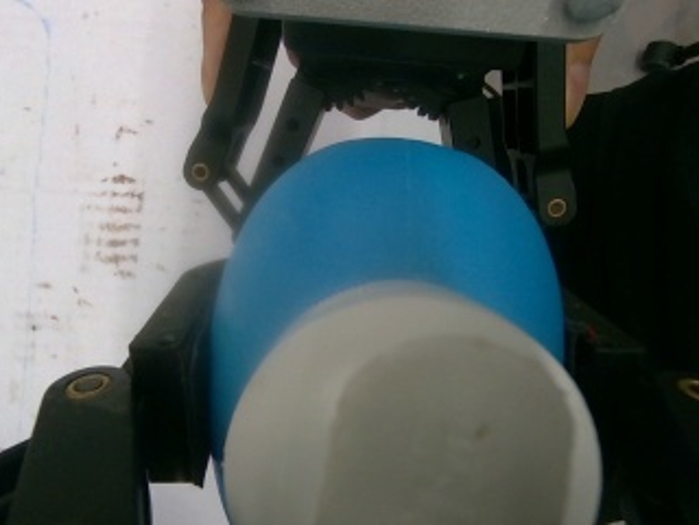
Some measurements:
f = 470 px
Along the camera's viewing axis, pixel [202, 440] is 7.5 cm out.
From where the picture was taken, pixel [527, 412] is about 5.4 cm away.
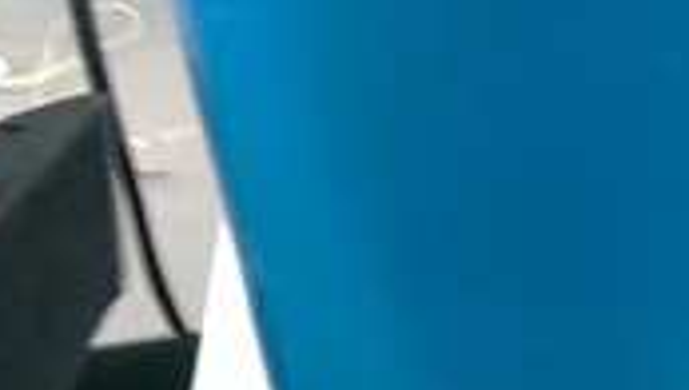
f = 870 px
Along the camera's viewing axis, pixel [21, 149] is 8.1 cm out.
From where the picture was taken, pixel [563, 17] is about 4.9 cm away.
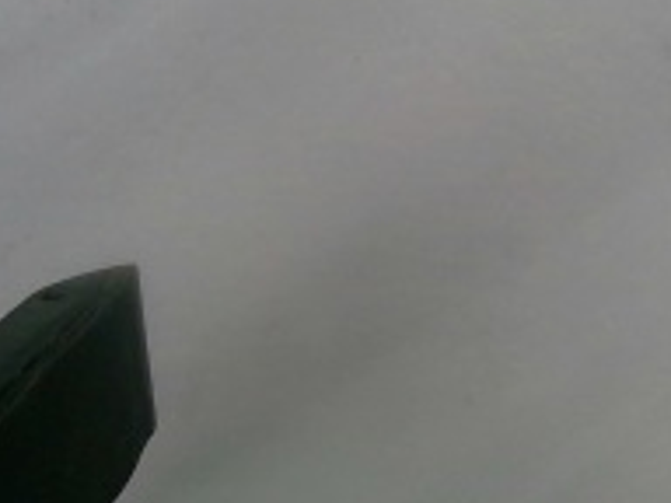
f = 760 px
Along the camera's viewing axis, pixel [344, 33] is 17.2 cm out.
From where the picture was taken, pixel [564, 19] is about 17.3 cm away.
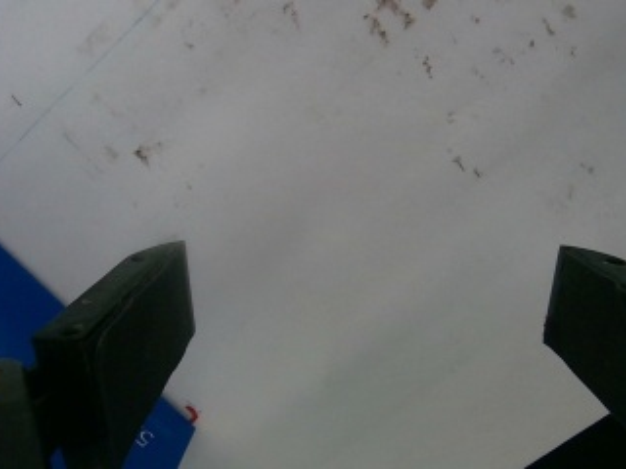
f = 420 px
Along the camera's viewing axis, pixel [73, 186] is 19.6 cm out.
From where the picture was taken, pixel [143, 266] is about 8.5 cm away.
